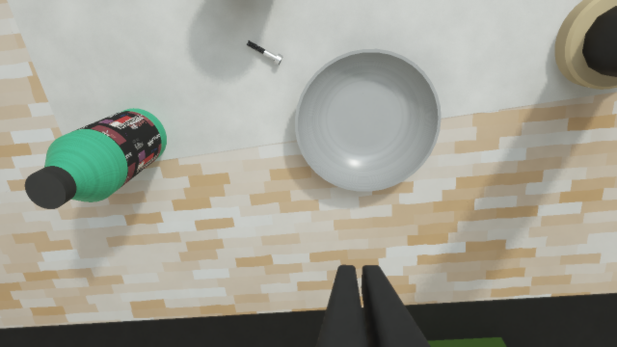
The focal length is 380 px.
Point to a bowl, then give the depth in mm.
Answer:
[367, 120], 398 mm

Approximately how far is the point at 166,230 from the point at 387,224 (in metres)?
0.268

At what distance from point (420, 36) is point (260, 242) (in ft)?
0.957

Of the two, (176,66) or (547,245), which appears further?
(547,245)

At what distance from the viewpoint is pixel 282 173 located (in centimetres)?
42.9

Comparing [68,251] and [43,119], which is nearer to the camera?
[43,119]

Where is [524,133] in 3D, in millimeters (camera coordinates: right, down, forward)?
(231, -43, 402)

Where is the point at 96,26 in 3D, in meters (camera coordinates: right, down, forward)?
(-0.212, -0.147, 0.378)

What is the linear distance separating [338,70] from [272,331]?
4.119 ft

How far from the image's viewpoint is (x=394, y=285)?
47.8cm

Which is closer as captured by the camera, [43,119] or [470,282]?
[43,119]

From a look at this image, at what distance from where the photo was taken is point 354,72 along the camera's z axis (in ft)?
1.231

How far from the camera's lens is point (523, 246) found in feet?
1.481

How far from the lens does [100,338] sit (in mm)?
1451

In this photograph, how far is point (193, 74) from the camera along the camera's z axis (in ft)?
1.286

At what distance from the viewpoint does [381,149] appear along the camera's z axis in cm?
40.9

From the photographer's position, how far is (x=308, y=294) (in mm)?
488

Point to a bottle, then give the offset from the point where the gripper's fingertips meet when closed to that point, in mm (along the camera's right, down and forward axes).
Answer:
(97, 159), offset (-184, -40, 201)

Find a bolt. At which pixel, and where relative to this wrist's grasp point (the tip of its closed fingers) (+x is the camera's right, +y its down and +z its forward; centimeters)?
(266, 53), offset (-5.5, -14.8, 26.8)

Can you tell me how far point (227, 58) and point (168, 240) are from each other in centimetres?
23.5
